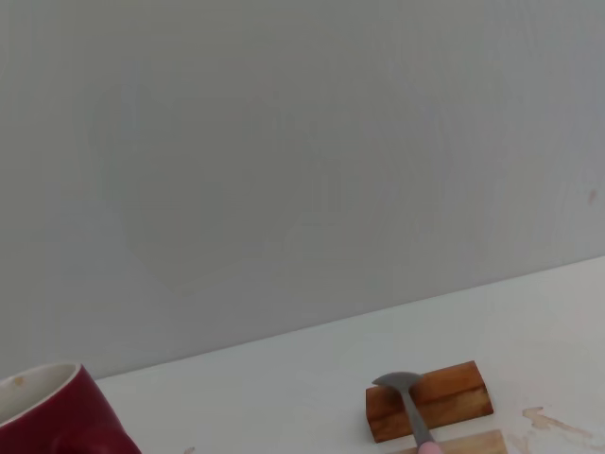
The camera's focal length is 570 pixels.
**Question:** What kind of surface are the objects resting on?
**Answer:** A white, slightly stained surface

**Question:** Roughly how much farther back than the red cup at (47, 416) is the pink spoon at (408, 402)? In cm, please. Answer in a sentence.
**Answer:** The pink spoon at (408, 402) is 5.2 centimeters farther back.

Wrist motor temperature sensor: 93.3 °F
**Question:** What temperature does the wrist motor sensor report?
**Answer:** 93.3 °F

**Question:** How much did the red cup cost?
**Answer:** I can't tell the cup's price from the photo.

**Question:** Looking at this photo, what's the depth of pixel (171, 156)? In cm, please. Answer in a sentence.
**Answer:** Pixel (171, 156) sits about 46.0 centimeters away.

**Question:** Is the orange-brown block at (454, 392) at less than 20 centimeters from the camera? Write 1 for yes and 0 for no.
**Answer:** 0

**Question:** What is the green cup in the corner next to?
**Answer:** The cup in the corner is dark red on the outside, not green.

